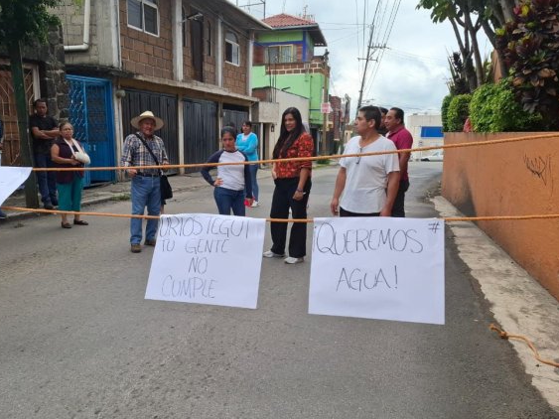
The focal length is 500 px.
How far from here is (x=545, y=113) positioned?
5476 mm

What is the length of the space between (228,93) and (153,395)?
55.8ft

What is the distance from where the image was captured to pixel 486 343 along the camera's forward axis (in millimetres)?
3461

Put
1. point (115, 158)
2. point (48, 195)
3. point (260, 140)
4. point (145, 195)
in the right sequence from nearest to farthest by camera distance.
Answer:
1. point (145, 195)
2. point (48, 195)
3. point (115, 158)
4. point (260, 140)

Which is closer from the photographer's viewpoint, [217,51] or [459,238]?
[459,238]

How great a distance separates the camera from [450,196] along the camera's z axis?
36.2 feet

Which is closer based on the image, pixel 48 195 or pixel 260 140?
pixel 48 195

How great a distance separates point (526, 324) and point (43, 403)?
3.33 meters

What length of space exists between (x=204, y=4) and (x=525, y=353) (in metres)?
16.3

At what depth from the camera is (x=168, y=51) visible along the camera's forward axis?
1510 centimetres

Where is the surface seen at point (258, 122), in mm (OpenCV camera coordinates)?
(-955, -3956, 22721)

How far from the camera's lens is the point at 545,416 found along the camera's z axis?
8.27ft

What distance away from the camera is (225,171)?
5850mm

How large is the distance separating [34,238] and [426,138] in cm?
3856

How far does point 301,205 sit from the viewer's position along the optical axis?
5.32 m

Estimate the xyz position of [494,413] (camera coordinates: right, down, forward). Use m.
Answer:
(1.11, 1.05, 2.56)

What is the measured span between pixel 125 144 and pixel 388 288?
4321mm

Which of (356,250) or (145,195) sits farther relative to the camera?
(145,195)

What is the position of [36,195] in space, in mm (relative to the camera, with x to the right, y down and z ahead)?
(-4034, -239, 8247)

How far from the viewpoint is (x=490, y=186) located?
7.08 m

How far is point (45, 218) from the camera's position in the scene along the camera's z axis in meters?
7.97

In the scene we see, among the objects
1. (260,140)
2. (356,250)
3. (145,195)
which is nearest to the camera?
(356,250)

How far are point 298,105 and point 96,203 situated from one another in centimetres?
2013
